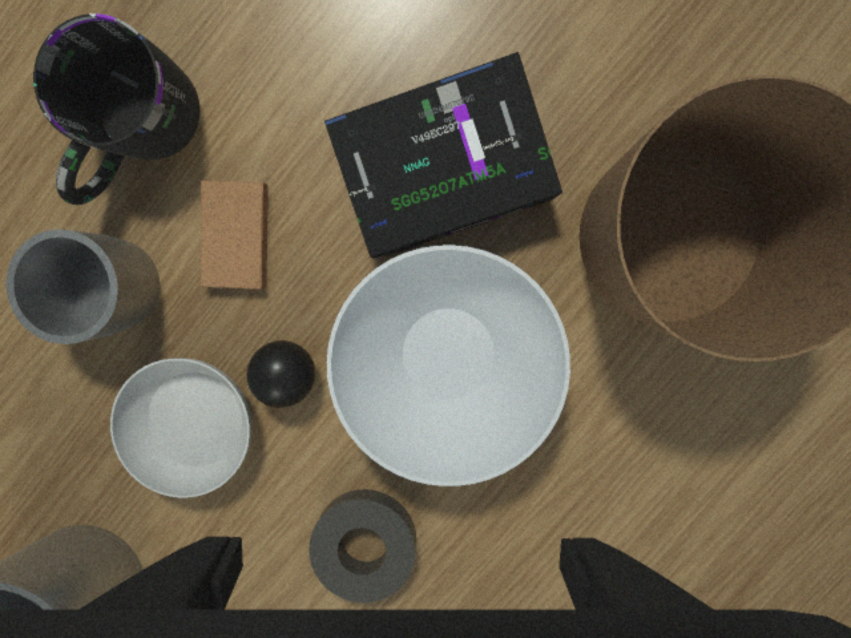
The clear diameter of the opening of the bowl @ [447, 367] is 13 cm.
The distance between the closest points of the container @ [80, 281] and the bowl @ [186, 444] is 3 cm.
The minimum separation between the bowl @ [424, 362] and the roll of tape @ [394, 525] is 5 cm.
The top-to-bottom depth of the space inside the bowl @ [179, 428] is 2 cm.
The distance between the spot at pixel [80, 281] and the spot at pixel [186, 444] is 13 cm.
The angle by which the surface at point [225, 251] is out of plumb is 90°.
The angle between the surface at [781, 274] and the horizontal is 86°.
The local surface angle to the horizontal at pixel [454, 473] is 71°.
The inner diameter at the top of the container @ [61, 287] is 6 cm.
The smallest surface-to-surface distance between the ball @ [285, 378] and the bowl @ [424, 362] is 3 cm.
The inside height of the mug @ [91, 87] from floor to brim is 6 cm.
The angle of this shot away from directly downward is 5°.
